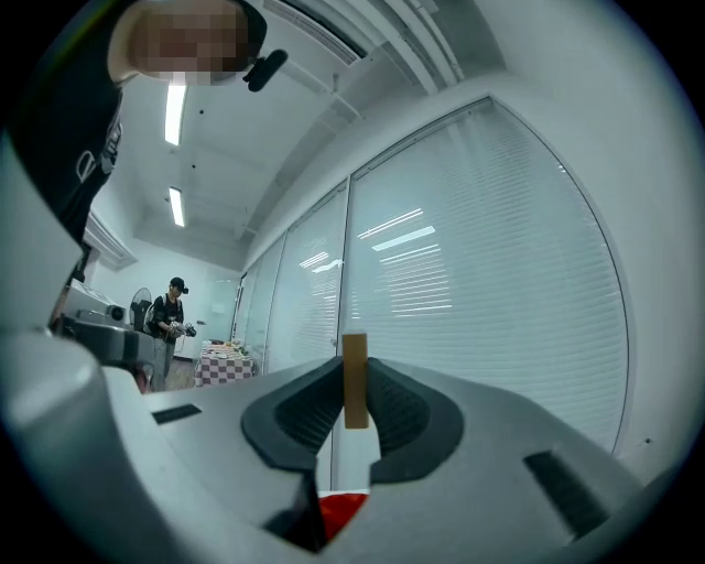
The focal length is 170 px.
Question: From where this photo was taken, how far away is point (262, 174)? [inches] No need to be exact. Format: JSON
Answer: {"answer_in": 89}

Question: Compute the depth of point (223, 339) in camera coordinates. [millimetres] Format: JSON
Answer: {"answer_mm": 3394}

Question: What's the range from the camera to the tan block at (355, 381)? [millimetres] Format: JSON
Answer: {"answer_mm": 99}

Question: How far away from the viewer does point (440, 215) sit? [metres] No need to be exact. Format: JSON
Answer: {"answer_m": 0.62}

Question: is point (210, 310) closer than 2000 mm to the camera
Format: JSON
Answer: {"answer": false}

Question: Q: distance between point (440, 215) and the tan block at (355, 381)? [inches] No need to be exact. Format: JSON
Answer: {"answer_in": 28}

